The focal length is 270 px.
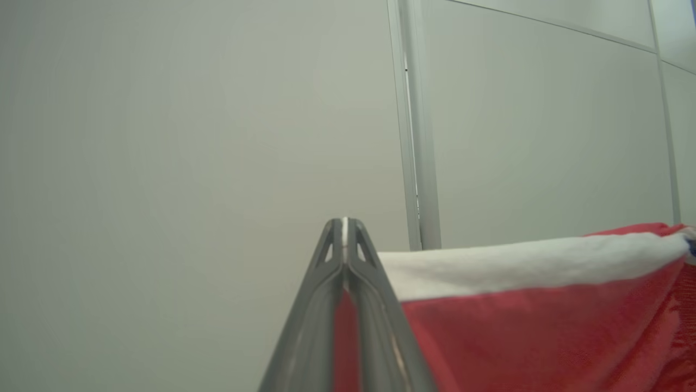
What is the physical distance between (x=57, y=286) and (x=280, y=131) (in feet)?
1.295

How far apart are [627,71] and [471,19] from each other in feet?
1.959

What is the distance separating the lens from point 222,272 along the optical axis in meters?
0.428

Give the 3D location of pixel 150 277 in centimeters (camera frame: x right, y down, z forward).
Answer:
(-29.8, 10.6, 39.1)

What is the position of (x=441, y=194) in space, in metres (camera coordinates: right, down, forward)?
(0.207, -0.029, 0.594)

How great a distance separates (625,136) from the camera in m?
0.794

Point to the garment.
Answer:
(516,327)

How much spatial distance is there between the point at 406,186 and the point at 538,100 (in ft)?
1.669

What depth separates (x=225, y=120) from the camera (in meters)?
0.435

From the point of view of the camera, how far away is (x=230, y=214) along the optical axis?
0.435 m

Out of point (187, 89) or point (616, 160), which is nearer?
point (187, 89)

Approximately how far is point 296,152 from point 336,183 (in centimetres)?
9.4

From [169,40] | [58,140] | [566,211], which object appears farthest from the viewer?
[566,211]

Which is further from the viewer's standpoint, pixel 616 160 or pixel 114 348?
pixel 616 160

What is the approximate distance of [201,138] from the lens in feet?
1.382

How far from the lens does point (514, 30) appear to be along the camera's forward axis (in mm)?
675

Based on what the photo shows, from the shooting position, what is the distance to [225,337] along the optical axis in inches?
16.68

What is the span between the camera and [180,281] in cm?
40.6
